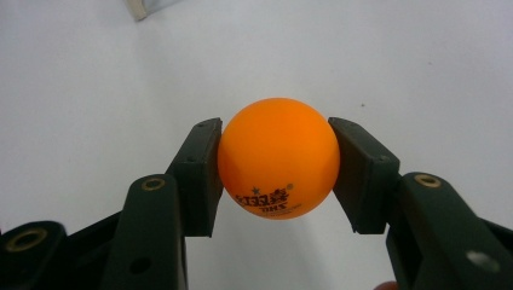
From the image, the width of the orange ball is estimated at 1.6 in.
The distance between the lens and the orange ball is 3.2 in.
